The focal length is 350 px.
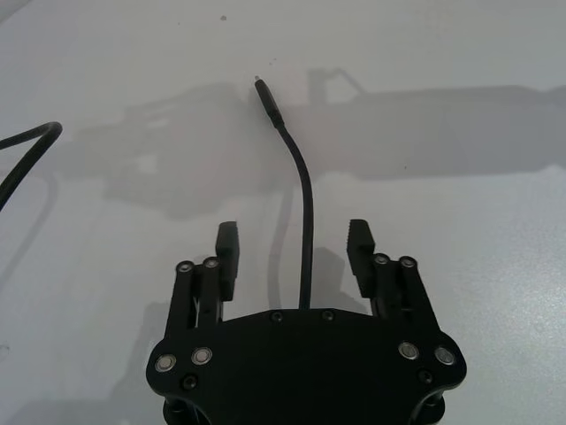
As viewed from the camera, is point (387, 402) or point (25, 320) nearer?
point (387, 402)

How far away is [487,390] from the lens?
6.98 inches

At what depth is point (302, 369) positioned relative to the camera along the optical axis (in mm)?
99

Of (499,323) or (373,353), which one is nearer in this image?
(373,353)

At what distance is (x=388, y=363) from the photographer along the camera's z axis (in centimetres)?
10.1

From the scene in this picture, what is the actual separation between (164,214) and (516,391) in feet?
0.748

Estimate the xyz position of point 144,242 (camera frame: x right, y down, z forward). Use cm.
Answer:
(-9.0, 1.8, 22.7)

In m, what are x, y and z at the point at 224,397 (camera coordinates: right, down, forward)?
(-0.015, 0.049, 0.092)

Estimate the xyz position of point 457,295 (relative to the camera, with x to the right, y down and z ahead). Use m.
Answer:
(0.103, 0.047, 0.202)

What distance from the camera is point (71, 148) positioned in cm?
26.4

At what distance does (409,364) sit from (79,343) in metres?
0.187

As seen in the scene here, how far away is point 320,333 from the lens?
0.360 feet

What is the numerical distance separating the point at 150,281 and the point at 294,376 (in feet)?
0.475

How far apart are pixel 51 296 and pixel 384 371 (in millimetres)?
206

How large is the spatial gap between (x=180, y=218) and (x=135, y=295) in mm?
56

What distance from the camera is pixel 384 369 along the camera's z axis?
99mm

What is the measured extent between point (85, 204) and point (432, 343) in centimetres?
23.2

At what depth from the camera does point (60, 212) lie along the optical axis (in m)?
0.239

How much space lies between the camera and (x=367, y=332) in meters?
0.110

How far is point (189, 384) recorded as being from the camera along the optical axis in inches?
3.85

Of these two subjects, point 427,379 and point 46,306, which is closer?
point 427,379
